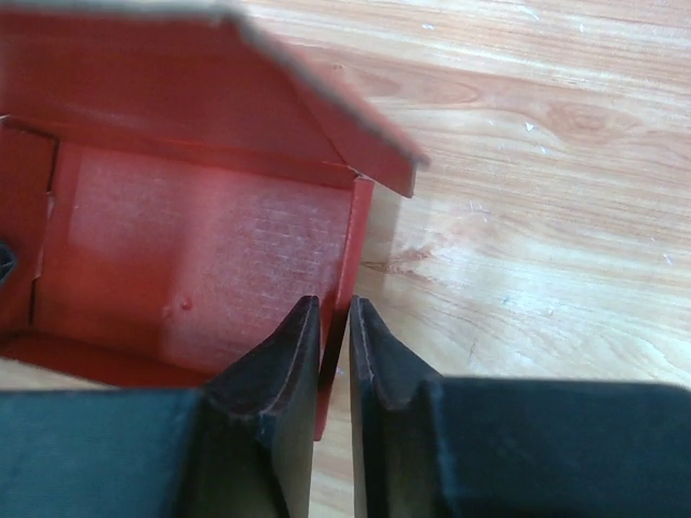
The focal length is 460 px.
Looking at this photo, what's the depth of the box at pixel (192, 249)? Somewhere near 16.8cm.
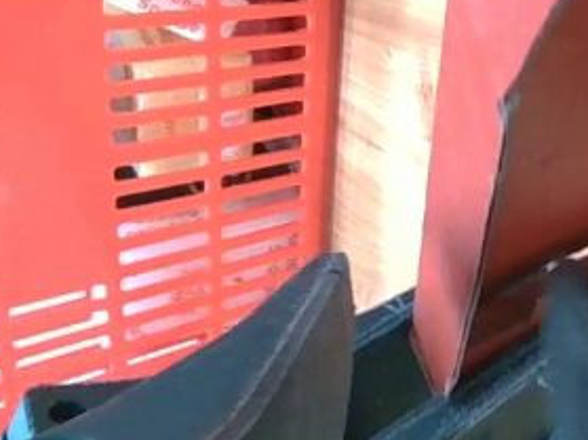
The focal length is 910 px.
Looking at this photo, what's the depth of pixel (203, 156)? Somewhere near 43.8cm.
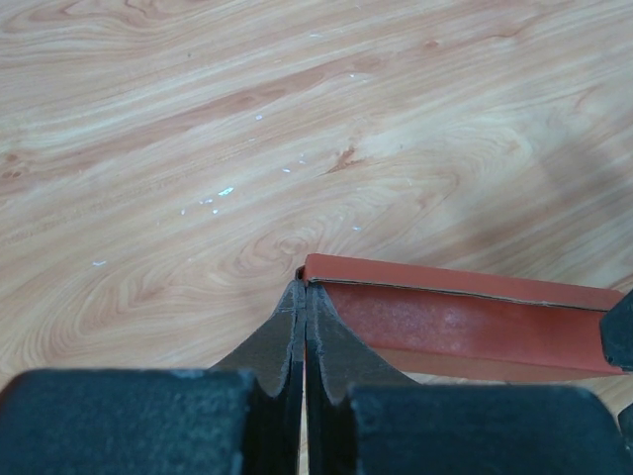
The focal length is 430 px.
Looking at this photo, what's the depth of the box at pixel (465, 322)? Somewhere near 14.8cm.
